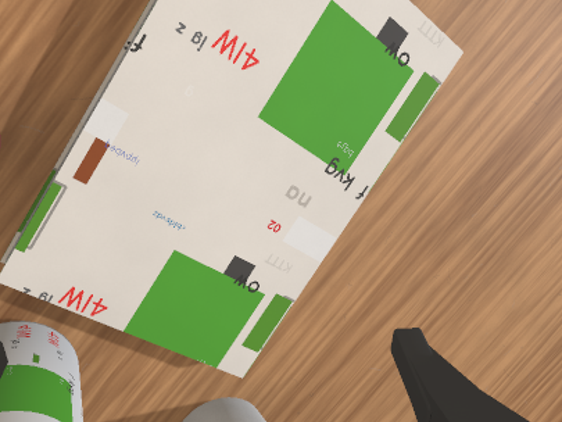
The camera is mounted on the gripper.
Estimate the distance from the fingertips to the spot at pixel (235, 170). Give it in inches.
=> 3.5
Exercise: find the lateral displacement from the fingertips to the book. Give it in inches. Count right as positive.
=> +0.5
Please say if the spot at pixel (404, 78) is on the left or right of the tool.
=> right
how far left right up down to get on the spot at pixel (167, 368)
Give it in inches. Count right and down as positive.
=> [-0.8, +3.6]
